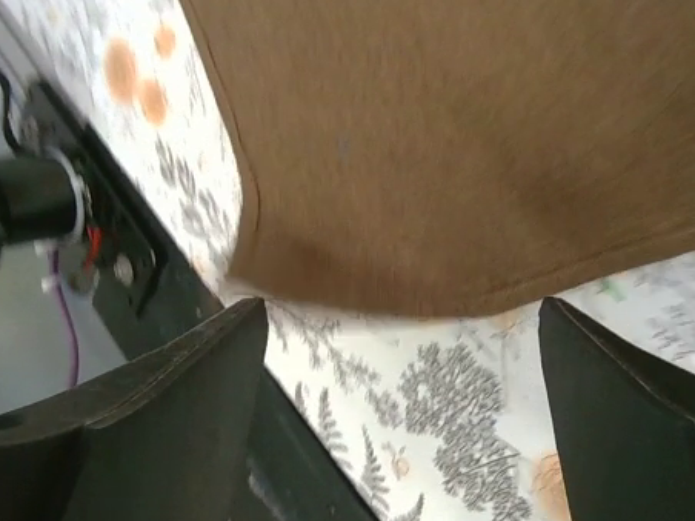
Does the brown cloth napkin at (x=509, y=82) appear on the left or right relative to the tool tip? It's right for the brown cloth napkin.
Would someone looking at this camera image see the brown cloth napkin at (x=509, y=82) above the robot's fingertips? Yes.
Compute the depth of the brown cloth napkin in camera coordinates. It's about 222 mm away.
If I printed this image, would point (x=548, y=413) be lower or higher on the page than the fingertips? In the image, point (x=548, y=413) appears lower than the fingertips.
